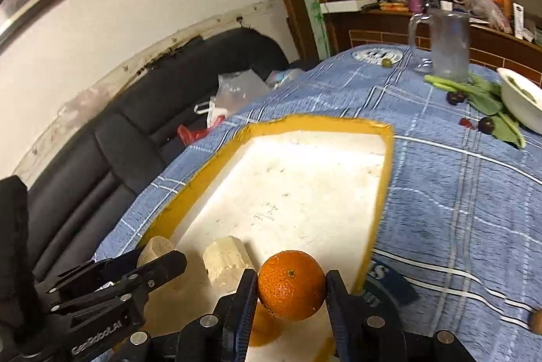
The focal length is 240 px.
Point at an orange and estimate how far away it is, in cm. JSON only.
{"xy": [291, 284], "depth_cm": 10.0}
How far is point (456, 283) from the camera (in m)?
0.14
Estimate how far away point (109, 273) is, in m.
0.15
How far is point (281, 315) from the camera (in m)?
0.10
